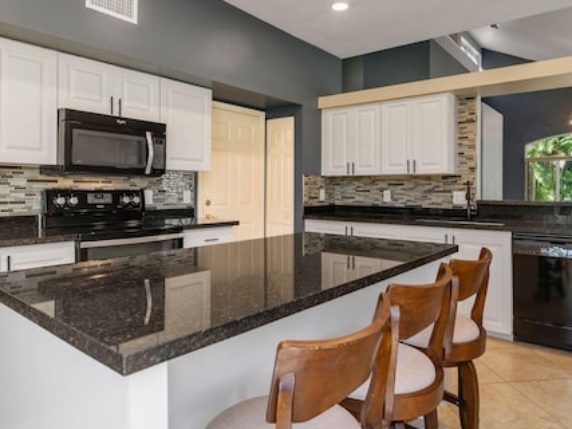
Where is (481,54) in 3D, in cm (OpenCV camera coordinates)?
(386, -316, 790)

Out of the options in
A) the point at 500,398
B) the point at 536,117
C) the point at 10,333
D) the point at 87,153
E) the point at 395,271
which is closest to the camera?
the point at 10,333

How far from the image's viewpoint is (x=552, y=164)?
8113 mm

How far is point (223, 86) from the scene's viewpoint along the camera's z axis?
366 centimetres

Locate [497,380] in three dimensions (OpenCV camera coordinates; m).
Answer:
(1.35, 1.05, 2.69)

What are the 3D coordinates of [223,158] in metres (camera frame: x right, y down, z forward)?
(-0.65, -0.59, 4.37)

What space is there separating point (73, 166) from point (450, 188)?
3418 mm

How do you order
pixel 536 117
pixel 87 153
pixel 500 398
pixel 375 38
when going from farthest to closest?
pixel 536 117, pixel 375 38, pixel 87 153, pixel 500 398

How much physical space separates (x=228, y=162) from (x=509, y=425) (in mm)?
3292

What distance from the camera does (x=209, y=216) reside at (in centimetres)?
419

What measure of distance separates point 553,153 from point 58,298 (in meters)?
9.40

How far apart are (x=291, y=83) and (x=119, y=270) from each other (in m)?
3.24

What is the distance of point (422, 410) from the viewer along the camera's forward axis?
127cm

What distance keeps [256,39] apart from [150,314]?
3397 mm

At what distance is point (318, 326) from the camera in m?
1.63

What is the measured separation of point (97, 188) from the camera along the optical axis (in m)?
3.28

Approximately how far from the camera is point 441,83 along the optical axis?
152 inches

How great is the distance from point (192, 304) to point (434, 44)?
15.2 ft

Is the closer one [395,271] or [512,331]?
[395,271]

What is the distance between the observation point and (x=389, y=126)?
168 inches

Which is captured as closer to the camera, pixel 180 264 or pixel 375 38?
pixel 180 264

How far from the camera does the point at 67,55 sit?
2807 millimetres

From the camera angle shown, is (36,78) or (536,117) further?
(536,117)
